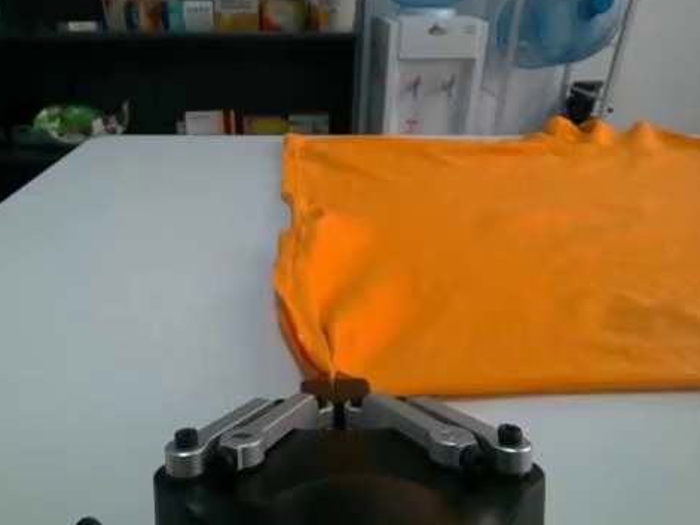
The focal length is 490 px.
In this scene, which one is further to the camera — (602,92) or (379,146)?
(602,92)

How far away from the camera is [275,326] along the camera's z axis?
0.931ft

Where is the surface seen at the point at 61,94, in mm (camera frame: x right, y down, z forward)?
(-1074, -625, 1727)

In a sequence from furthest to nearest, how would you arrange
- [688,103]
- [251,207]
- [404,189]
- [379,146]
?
[688,103], [379,146], [404,189], [251,207]

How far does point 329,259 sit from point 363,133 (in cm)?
154.0

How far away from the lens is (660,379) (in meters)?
0.257

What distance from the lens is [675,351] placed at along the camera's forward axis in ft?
0.908

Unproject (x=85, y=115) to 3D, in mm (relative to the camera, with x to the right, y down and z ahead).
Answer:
(-899, -500, 1583)

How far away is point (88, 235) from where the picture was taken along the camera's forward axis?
1.227 feet

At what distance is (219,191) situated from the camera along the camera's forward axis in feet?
1.524

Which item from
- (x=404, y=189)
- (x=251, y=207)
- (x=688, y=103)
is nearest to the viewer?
(x=251, y=207)

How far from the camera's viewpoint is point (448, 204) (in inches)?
17.72

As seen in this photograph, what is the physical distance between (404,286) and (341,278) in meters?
0.043

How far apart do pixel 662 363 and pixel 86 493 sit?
0.283 m

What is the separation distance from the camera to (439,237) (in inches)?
15.47

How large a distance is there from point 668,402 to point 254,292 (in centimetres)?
23.0

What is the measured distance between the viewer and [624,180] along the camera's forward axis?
51.9 cm

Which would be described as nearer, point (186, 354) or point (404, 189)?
point (186, 354)

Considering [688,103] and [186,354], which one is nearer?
[186,354]

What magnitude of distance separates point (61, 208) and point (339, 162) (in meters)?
0.280

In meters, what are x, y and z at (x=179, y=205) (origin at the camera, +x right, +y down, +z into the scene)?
(-0.155, -0.051, 0.430)

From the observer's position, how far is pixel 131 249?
0.357 m

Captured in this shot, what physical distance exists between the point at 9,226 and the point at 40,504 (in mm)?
290
